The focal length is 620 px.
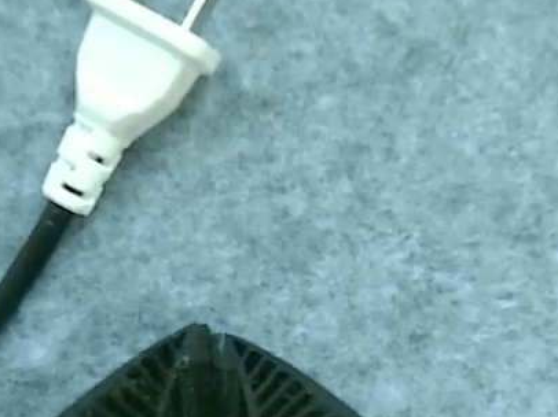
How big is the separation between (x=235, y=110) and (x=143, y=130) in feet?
0.06

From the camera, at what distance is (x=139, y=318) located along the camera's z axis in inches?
4.64

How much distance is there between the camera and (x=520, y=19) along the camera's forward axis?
12.5 centimetres

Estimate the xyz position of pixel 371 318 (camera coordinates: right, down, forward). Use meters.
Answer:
(0.018, 0.022, 0.120)

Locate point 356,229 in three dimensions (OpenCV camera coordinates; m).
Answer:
(0.015, 0.004, 0.121)

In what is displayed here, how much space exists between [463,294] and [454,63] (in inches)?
1.79

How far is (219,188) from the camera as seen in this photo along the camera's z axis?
12.0cm

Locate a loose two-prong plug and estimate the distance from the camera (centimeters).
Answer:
(132, 59), 10.9 centimeters

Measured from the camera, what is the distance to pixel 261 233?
12.0cm

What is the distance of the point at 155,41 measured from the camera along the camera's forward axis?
4.25 inches

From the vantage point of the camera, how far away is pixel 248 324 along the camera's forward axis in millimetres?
119

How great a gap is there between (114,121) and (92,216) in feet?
0.07

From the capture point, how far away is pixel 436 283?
0.12m

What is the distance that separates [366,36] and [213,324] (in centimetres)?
6.4

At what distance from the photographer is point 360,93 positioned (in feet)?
0.40
